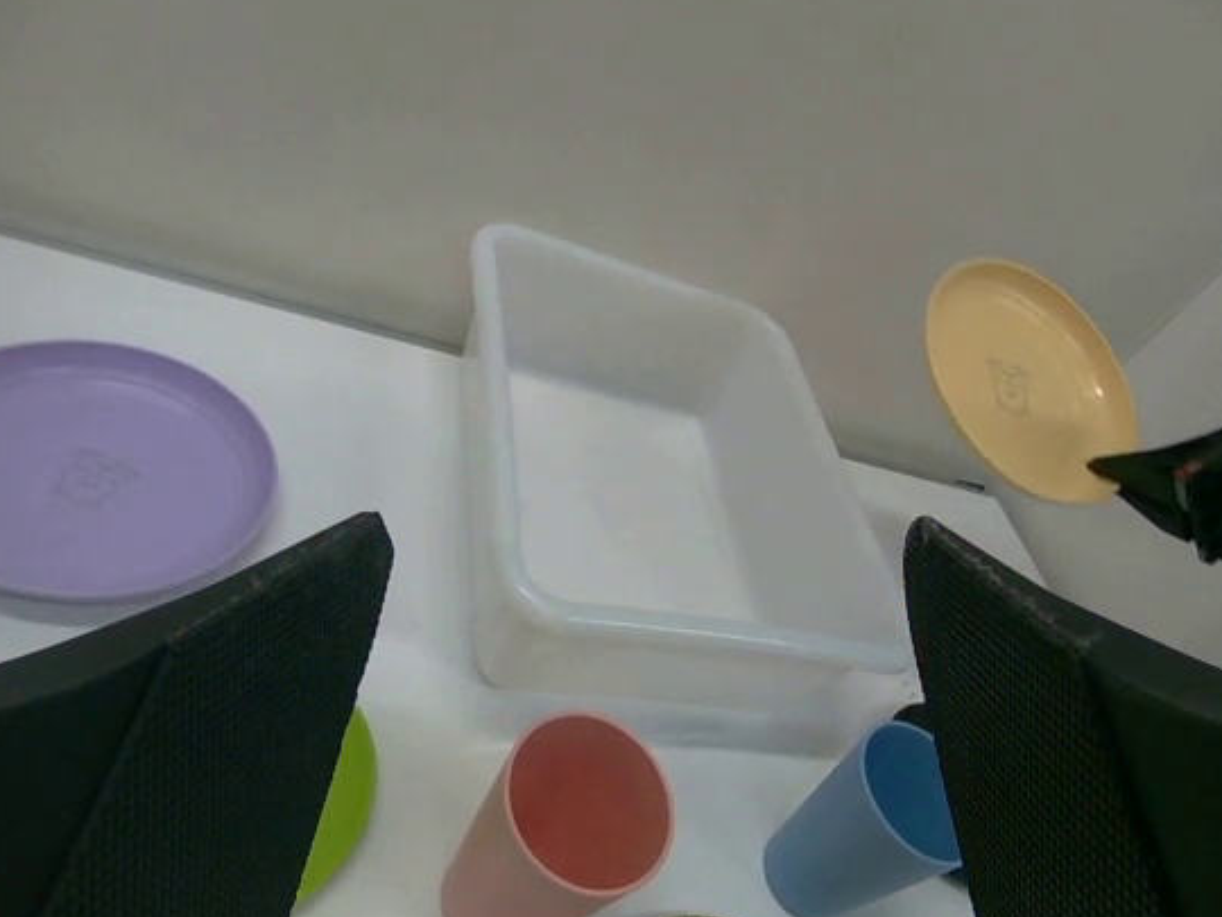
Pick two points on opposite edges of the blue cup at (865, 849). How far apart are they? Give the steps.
Physical size ≈ 7.5 cm
Edges: (835, 771), (883, 895)
Apparent size = √((883 - 835)² + (895 - 771)²) = 133 px
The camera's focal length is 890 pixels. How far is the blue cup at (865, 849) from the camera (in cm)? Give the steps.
Depth = focal length · physical size / apparent size = 890 · 7.5 / 133 = 50.2 cm
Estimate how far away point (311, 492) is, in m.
0.61
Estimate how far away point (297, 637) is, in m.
0.11
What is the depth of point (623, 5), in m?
0.64
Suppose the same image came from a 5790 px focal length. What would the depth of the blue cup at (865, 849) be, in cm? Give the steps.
Depth = focal length · physical size / apparent size = 5790 · 7.5 / 133 = 326.5 cm
